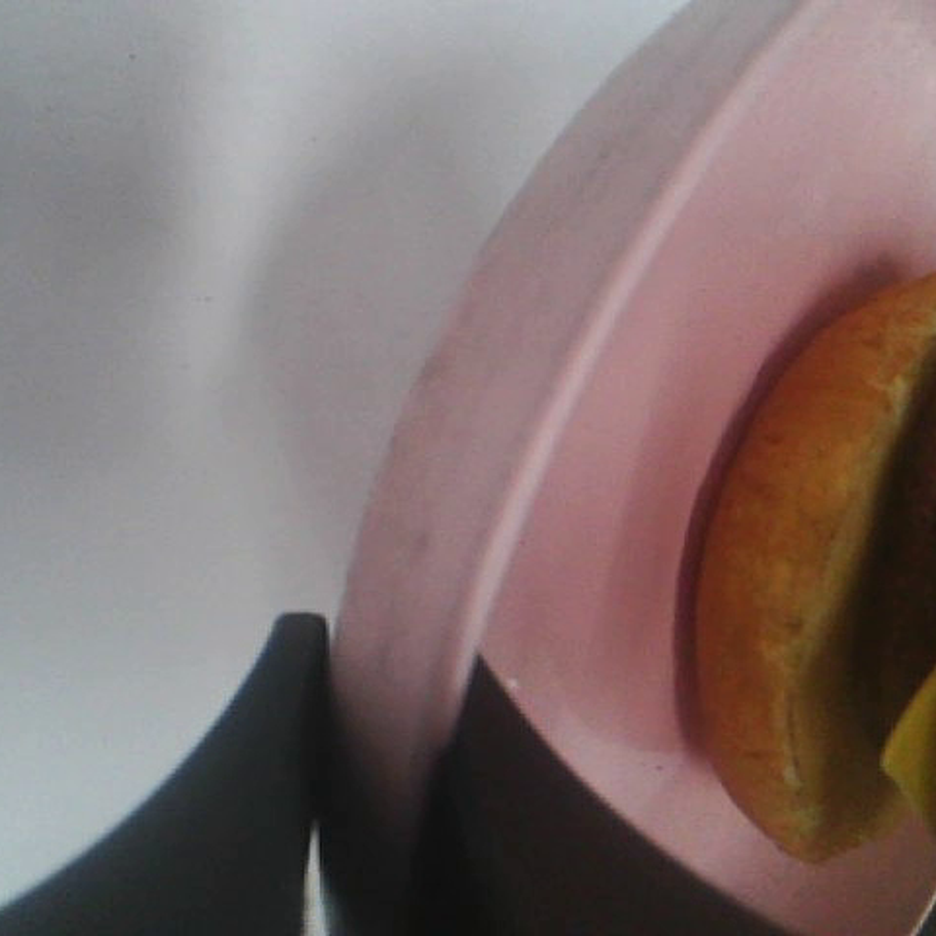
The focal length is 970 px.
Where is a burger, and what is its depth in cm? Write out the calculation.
Pixel: (802, 607)
Edge pixels: (839, 316), (839, 853)
Apparent size = 853 - 316 = 537 px
True size ≈ 8.3 cm
Depth = focal length * true size / apparent size = 970 * 8.3 / 537 = 15.0 cm
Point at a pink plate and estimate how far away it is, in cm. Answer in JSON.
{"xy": [580, 451], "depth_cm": 13.1}
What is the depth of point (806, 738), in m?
0.142
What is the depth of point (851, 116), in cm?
13.8
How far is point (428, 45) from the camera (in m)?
0.189
